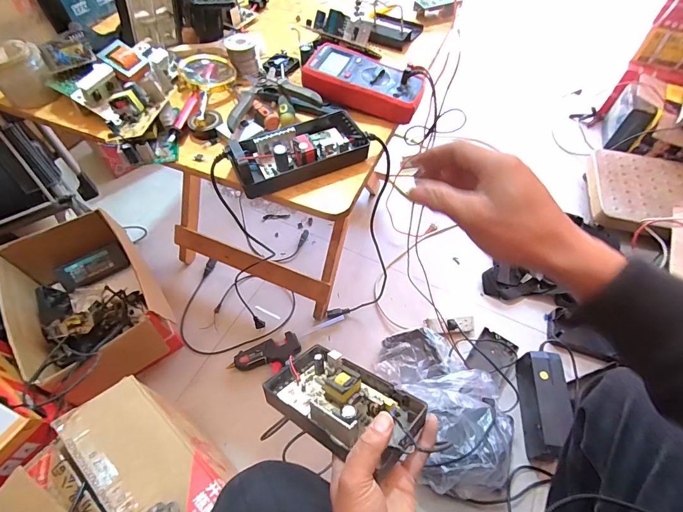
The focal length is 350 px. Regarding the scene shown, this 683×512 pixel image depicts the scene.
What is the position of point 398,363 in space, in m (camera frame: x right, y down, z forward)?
(0.129, 0.242, 0.798)

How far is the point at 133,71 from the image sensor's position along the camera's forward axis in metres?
0.536

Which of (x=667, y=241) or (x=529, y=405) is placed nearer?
(x=529, y=405)

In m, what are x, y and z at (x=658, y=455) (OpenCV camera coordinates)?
(0.351, 0.222, 0.393)

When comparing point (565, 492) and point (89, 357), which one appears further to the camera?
point (89, 357)

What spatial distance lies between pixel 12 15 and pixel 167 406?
1.211 m

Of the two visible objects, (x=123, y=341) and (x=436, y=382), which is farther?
(x=436, y=382)

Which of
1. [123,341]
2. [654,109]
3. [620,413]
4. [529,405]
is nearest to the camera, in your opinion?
[620,413]

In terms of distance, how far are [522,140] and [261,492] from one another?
154.6 centimetres

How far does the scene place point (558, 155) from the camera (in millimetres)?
1285

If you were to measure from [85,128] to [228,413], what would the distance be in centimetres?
63.8

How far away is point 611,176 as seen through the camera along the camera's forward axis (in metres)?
1.086

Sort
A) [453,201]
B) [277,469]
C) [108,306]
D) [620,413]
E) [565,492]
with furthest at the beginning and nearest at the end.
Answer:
[108,306]
[565,492]
[620,413]
[277,469]
[453,201]

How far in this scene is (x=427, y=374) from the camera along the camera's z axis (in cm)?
81.6

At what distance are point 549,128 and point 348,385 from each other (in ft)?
4.631

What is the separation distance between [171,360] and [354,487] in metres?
0.734

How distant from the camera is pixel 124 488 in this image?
1.587 feet

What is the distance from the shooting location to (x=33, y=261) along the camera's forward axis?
2.923 feet

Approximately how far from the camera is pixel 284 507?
32.5 cm

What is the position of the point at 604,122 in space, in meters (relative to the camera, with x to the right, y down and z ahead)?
(0.981, -0.499, 1.321)

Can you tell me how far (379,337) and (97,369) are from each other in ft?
1.990

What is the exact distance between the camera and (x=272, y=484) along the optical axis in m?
0.340

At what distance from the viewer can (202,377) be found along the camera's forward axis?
871 mm
